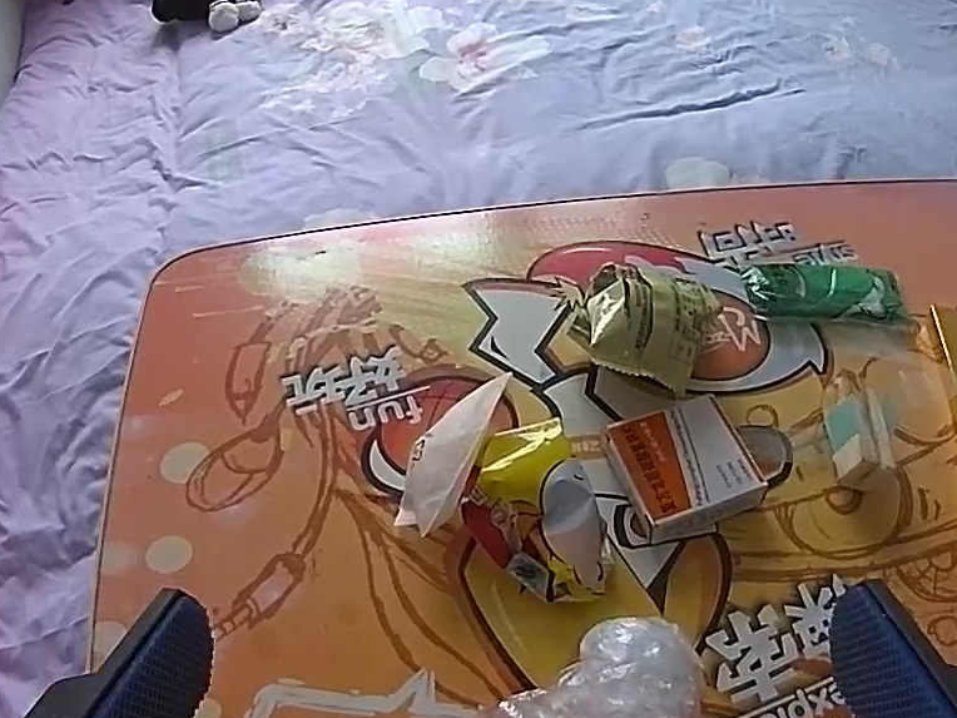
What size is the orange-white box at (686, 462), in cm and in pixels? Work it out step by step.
Physical size ~ 5.2 cm
Edges: (662, 409), (716, 526)
Size in pixels = sqrt((716 - 662)**2 + (526 - 409)**2) = 129 px
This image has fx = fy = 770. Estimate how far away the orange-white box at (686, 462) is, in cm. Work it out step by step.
Distance = focal length * physical size / size in pixels = 770 * 5.2 / 129 = 31.0 cm
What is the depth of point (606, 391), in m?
0.34
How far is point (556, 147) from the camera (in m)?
0.89
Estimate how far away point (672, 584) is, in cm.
27.8
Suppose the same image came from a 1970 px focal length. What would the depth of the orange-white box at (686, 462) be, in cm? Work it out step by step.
Distance = focal length * physical size / size in pixels = 1970 * 5.2 / 129 = 79.4 cm
